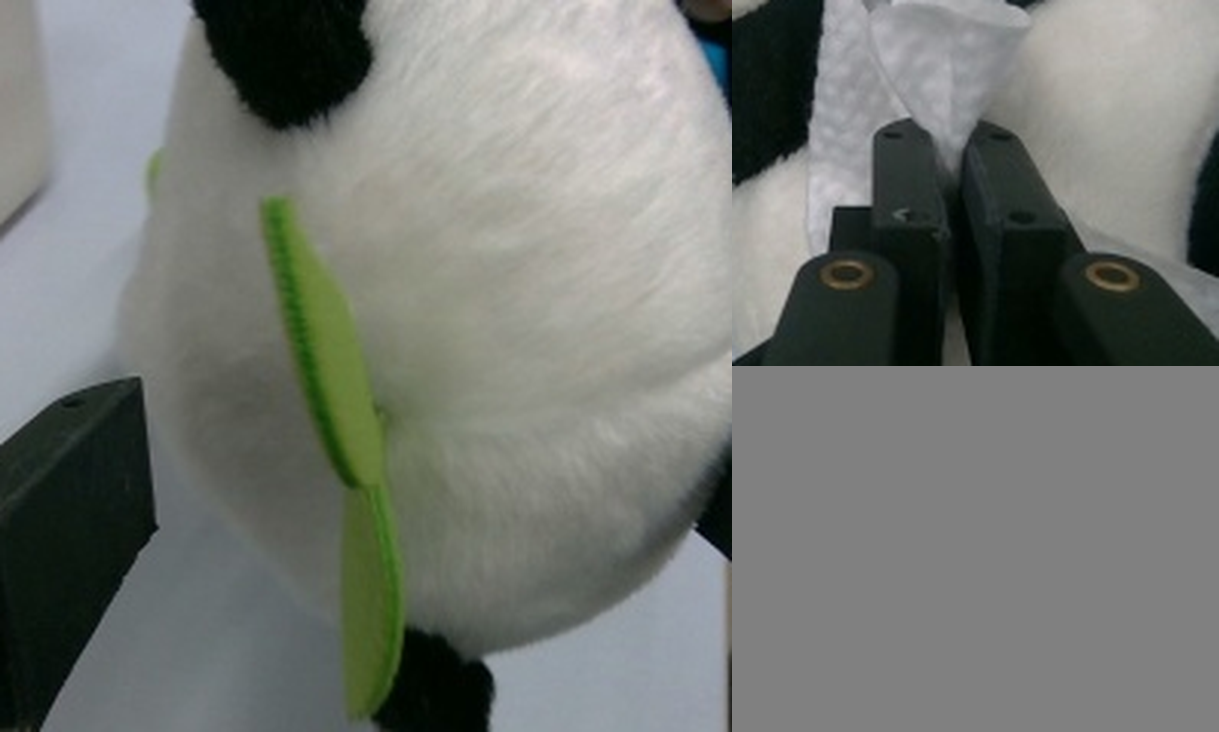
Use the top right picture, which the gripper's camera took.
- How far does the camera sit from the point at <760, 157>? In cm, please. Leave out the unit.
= 12.8
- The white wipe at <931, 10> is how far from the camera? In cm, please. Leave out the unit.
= 9.8
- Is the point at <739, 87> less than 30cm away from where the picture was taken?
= Yes.
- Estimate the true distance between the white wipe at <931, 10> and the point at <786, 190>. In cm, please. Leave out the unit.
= 4.6
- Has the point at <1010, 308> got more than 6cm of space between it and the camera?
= Yes.
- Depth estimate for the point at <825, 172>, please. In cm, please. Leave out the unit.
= 11.3
